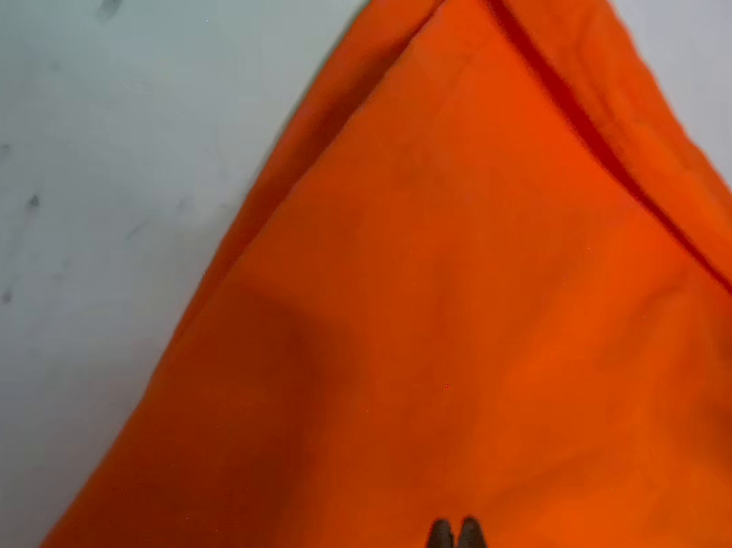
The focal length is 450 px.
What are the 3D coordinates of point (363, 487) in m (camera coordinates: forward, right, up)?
(0.129, 0.000, -0.056)

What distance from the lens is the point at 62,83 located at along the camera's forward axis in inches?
4.81

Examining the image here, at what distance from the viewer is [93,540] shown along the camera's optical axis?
111 mm

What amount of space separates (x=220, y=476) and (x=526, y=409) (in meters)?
0.092

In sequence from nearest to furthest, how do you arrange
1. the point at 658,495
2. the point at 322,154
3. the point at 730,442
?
1. the point at 322,154
2. the point at 658,495
3. the point at 730,442

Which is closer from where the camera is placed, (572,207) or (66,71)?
(66,71)

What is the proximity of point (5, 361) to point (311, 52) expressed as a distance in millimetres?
107

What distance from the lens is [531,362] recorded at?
14.8cm

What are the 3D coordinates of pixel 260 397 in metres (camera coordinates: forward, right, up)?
(0.125, -0.026, -0.030)

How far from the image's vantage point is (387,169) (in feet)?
0.473

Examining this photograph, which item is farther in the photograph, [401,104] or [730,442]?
[730,442]

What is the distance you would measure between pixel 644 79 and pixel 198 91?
0.186 meters

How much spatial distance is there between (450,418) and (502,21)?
0.140 meters

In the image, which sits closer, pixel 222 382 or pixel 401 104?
pixel 222 382

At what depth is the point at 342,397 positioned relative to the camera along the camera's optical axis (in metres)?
0.130

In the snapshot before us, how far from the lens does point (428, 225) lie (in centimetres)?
14.4

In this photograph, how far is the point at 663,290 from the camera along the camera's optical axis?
7.43 inches

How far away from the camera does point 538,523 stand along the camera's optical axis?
0.460 feet

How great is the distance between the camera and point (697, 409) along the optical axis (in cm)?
18.7

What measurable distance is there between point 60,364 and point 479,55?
15.3 cm

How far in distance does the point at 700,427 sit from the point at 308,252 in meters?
0.193

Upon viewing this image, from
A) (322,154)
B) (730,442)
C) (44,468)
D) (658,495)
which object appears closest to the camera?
(44,468)

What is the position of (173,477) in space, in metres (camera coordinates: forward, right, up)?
(0.117, -0.044, -0.045)
